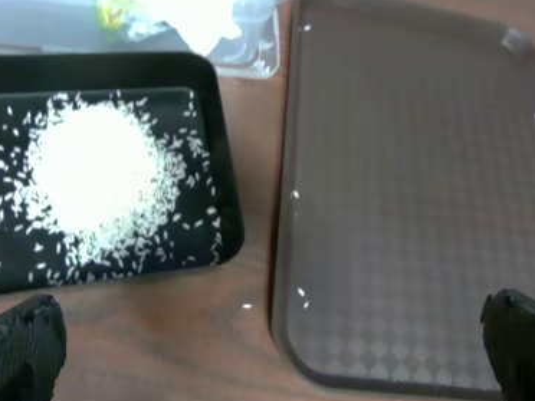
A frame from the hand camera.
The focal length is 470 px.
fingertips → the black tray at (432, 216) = 35.6 centimetres.
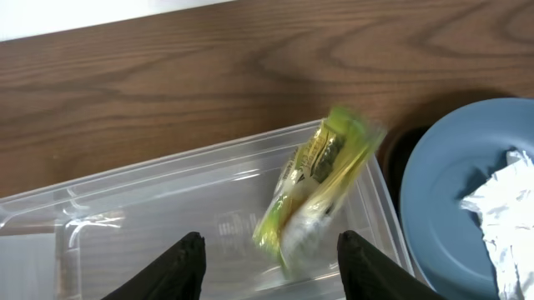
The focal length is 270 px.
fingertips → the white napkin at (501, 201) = 26.1 centimetres.
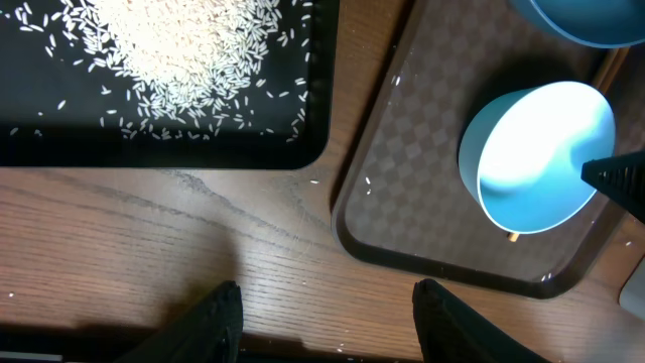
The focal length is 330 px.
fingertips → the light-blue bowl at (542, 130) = 27.1 centimetres.
